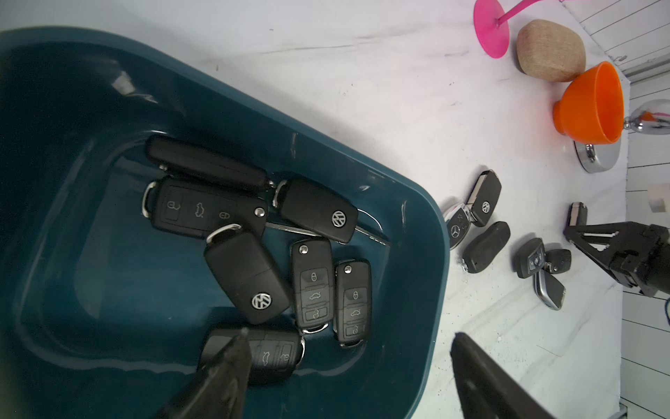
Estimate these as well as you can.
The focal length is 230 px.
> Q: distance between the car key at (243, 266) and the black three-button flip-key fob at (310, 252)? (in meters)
0.047 meters.
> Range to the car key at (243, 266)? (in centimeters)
14.3 centimeters.
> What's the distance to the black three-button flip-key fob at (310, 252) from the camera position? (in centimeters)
17.1 centimeters.
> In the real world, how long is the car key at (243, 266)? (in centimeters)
6.5 centimeters.
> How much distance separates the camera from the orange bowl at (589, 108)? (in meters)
0.328 meters.
